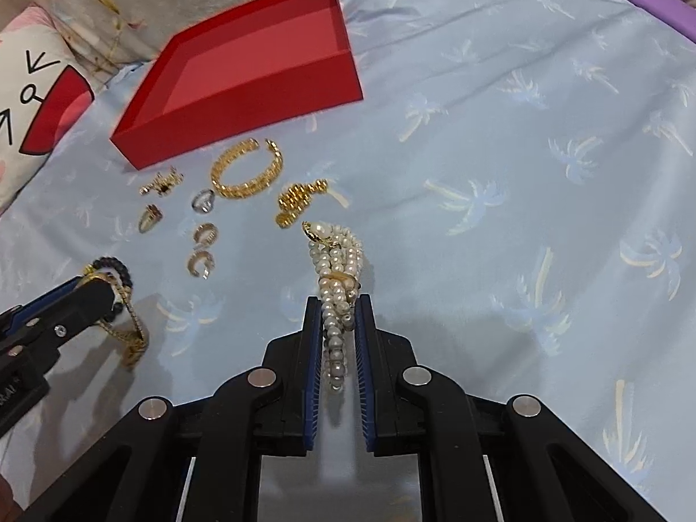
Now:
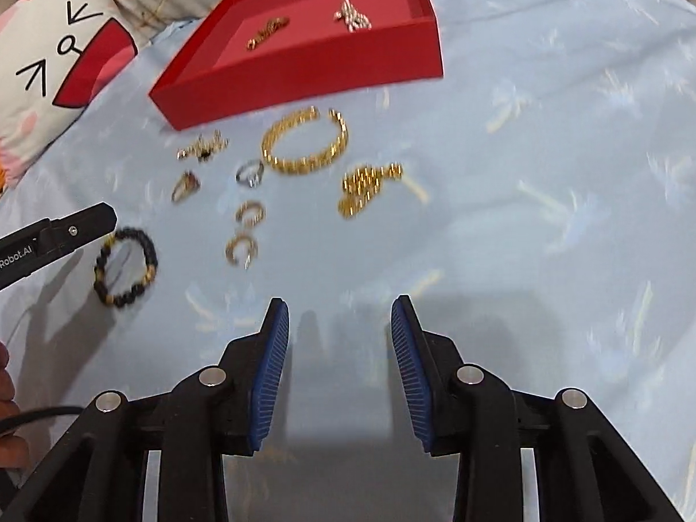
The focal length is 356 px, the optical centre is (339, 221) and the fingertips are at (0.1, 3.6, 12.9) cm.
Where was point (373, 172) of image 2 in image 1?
[302, 189]
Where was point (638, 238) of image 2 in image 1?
[537, 212]
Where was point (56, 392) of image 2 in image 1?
[56, 410]
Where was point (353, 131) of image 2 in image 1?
[286, 156]
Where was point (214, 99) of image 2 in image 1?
[168, 139]
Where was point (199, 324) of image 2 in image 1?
[171, 329]
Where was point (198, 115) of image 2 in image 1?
[155, 154]
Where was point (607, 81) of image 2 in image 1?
[513, 82]
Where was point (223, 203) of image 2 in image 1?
[182, 227]
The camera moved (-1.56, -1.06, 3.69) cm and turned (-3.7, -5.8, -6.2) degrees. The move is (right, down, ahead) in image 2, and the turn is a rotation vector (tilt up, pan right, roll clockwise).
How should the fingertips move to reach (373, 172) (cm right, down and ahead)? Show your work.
In image 1: (302, 189)
Lens distortion: small
Corrected for the turn = (302, 189) rotated by (3.7, 5.8, 6.2) degrees = (343, 164)
Shift in x = 343 - 373 = -30 px
Pixels from centre = 343 - 339 = 4 px
Depth = (focal length * move right - pixels from centre * move ahead) / shift = (356 * (-1.56) - 4 * 3.69) / (-30) = (-555.36 - 14.76) / (-30) = -570.12 / (-30) = 19.0 cm
Right of the camera = (x - centre x) * depth / focal length = (373 - 339) * 19.0 / 356 = 1.8 cm
Down from the camera = (y - centre y) * depth / focal length = (172 - 221) * 19.0 / 356 = -2.6 cm
Offset = (right, down, depth) - fingertips = (1.8, -2.6, 19.0) - (0.1, 3.6, 12.9) = (1.7, -6.2, 6.1) cm
Between the fingers? no
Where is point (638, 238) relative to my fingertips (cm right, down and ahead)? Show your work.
In image 1: (537, 212)
Lens distortion: too large to triangulate
Estimated depth ~ 12.2 cm
Right of the camera ~ 13.9 cm
Down from the camera ~ 0.8 cm
Offset = (right, down, depth) - fingertips = (13.9, 0.8, 12.2) - (0.1, 3.6, 12.9) = (13.8, -2.8, -0.7) cm
Between the fingers? no
